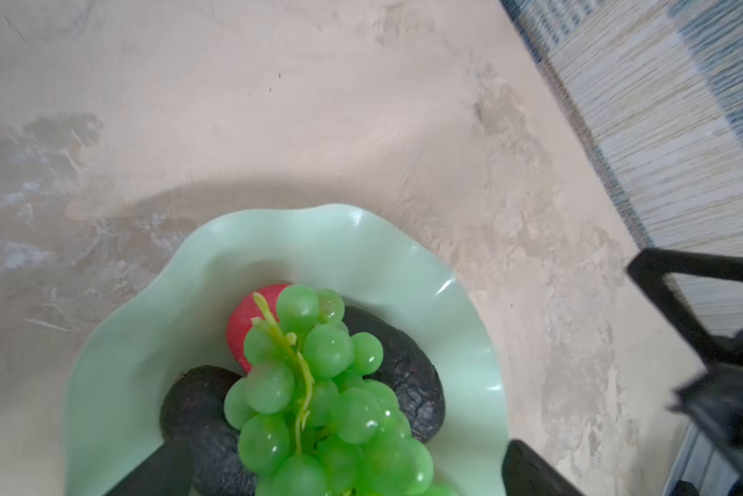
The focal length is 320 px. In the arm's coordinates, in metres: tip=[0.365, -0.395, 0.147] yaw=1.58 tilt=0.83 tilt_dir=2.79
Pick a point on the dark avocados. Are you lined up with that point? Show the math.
Dark avocados: pixel (405, 385)
Going straight down, the gripper lands at: (308, 439)
Error right in the image ≈ 0.062 m
Error up in the image ≈ 0.017 m
Image right, in the arm's axes = (cos(yaw), sin(yaw)) = (cos(1.58), sin(1.58)) = (-0.009, 1.000)
Image up, in the arm's axes = (-sin(yaw), cos(yaw)) = (-1.000, -0.009)
Move = error right × image right + error up × image up = 0.062 × (-0.009, 1.000) + 0.017 × (-1.000, -0.009) = (-0.018, 0.062) m
Target = tip + move = (0.365, -0.395) + (-0.018, 0.062) = (0.347, -0.333) m
Distance to move = √((-0.018)² + 0.062²) = 0.065 m
Lined up (within 0.02 m)? 0.065 ≥ 0.02, so no
